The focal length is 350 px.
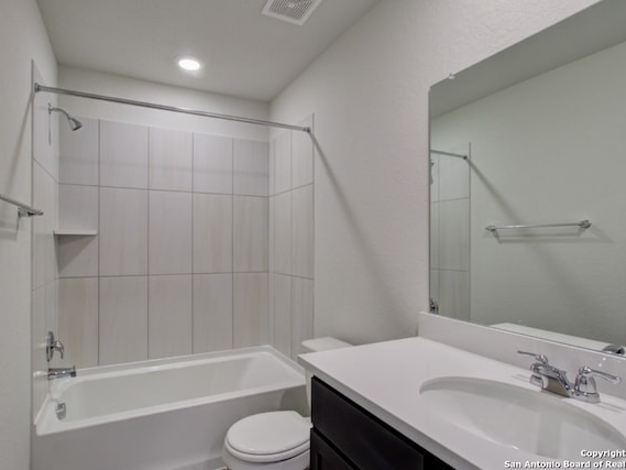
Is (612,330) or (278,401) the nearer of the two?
(612,330)

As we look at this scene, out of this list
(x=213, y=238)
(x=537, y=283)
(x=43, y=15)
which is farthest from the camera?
(x=213, y=238)

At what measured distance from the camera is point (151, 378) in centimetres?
245

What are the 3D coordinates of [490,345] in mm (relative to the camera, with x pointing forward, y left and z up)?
(1169, -577, -360)

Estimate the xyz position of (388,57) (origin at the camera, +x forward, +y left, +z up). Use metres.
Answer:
(1.67, -0.36, 0.83)

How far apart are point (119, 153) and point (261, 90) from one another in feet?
3.89

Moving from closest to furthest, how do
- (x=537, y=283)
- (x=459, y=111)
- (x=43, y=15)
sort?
(x=537, y=283) < (x=459, y=111) < (x=43, y=15)

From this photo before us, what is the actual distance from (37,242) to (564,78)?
2.28 m

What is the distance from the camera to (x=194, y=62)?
2.33 metres

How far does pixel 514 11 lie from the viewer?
1144mm

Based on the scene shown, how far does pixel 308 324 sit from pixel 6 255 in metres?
1.65

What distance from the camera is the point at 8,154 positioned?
131 centimetres

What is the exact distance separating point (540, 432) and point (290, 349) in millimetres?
1907

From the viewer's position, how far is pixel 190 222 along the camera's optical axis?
8.93 ft

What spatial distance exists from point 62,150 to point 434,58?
2366 millimetres

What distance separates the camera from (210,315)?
279 cm

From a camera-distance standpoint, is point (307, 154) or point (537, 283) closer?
point (537, 283)

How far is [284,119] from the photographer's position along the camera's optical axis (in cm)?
278

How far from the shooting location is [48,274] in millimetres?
2017

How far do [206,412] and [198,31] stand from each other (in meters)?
2.13

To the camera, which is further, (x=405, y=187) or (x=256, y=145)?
(x=256, y=145)

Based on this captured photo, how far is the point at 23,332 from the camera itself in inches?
58.1

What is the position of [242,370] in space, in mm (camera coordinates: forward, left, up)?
(2736, 554, -1061)
